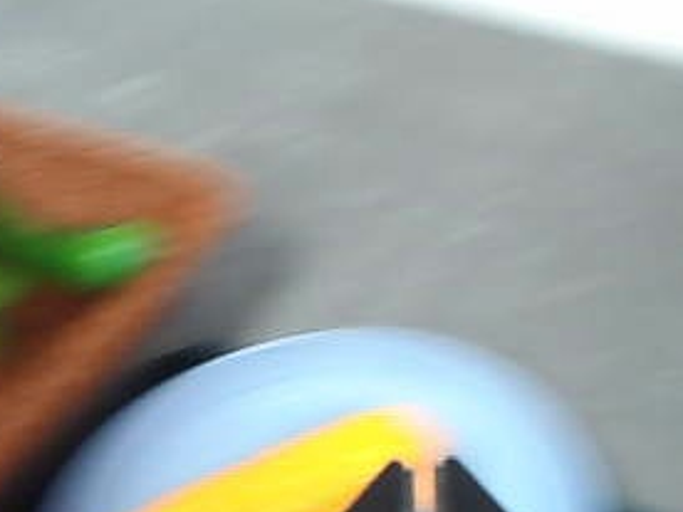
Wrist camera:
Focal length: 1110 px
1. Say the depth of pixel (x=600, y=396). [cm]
50.3 centimeters
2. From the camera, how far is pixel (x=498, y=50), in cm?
74.8 centimeters
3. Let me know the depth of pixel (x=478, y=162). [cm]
65.0 centimeters
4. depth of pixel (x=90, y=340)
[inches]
17.9 inches
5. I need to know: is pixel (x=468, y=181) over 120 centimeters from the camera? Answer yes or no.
no
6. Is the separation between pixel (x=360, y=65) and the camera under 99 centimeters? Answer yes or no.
yes
